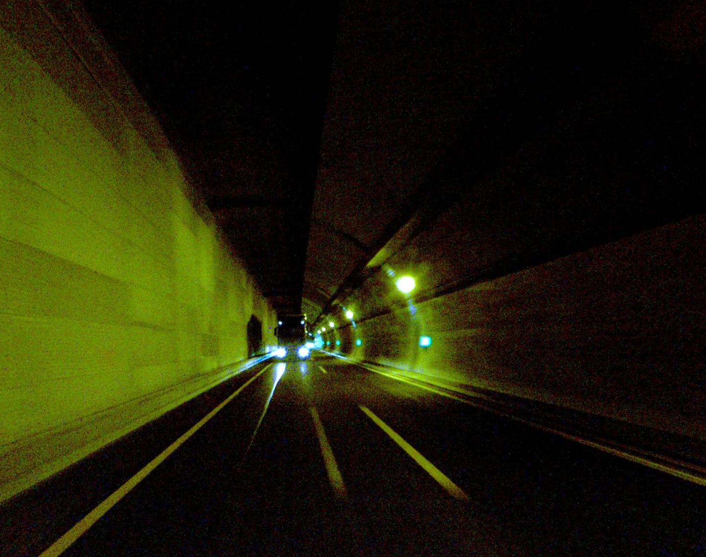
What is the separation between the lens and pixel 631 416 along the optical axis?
294 inches

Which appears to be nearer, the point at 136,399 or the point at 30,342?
the point at 30,342

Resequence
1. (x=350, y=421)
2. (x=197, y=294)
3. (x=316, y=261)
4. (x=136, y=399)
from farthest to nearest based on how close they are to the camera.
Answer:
(x=316, y=261) > (x=197, y=294) > (x=136, y=399) > (x=350, y=421)

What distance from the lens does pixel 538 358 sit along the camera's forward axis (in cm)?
1059

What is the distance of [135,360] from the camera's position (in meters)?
9.89

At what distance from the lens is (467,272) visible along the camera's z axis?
13.9 m

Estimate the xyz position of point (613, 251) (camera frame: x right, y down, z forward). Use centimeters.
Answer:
(424, -38, 816)

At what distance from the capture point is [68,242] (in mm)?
7290

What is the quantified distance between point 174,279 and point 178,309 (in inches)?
39.4

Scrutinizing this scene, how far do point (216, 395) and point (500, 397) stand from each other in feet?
27.8

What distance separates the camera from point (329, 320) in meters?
63.7

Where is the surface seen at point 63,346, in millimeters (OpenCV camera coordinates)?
(-4794, 1090, 6669)

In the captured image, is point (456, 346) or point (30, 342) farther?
point (456, 346)

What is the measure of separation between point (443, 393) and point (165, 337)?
8441 mm

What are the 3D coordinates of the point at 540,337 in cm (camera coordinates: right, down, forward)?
(417, 139, 1064)

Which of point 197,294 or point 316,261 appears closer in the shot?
point 197,294

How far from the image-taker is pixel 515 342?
463 inches

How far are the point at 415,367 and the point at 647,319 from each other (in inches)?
506

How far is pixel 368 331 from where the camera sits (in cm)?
3407

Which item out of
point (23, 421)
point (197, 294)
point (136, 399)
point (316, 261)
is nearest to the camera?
point (23, 421)

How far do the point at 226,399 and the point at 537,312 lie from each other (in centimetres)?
859

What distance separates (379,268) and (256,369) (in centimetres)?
1088

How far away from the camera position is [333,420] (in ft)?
29.1
